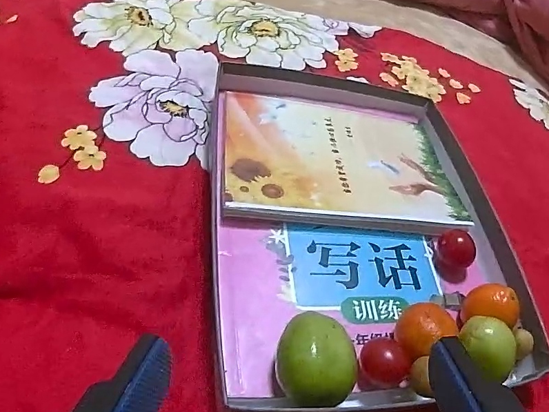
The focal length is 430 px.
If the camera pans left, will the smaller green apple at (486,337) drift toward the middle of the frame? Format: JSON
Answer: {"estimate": "no"}
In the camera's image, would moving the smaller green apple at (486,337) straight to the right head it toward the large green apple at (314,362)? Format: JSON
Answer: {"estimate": "no"}
